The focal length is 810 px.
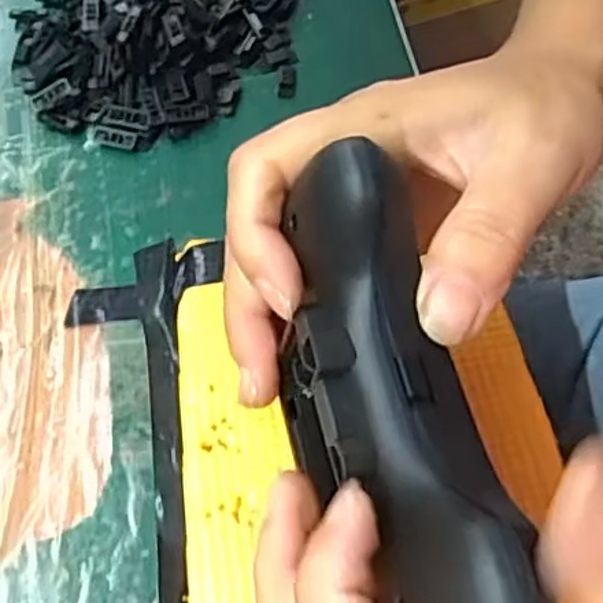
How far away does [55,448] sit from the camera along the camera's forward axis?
288mm

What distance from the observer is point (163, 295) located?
318mm

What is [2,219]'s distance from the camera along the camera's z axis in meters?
0.338

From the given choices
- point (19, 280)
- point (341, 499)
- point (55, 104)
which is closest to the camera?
point (341, 499)

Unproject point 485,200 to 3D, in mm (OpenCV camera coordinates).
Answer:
(45, -25, 200)

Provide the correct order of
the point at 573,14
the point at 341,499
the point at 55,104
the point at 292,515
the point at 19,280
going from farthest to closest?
the point at 55,104 > the point at 19,280 > the point at 573,14 > the point at 292,515 > the point at 341,499

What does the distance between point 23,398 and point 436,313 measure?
173 millimetres

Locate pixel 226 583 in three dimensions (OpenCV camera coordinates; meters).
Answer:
(-0.023, 0.084, 0.251)

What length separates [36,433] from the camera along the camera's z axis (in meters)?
0.291

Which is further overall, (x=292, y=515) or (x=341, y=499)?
(x=292, y=515)

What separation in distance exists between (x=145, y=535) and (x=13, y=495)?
4.9 cm

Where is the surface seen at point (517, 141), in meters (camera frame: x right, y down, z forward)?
(0.055, -0.041, 0.209)

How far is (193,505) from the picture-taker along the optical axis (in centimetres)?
26.5

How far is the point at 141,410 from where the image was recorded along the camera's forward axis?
0.294 m

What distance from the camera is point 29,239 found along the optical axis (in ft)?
1.094

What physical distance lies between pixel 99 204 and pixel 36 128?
0.186 ft

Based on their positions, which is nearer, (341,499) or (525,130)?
(341,499)

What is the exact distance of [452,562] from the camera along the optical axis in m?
0.159

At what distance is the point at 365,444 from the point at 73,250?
0.187 m

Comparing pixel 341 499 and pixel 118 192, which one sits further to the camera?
pixel 118 192

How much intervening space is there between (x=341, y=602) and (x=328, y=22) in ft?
1.042

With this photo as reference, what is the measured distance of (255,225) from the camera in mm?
205

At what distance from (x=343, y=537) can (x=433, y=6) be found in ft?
2.603
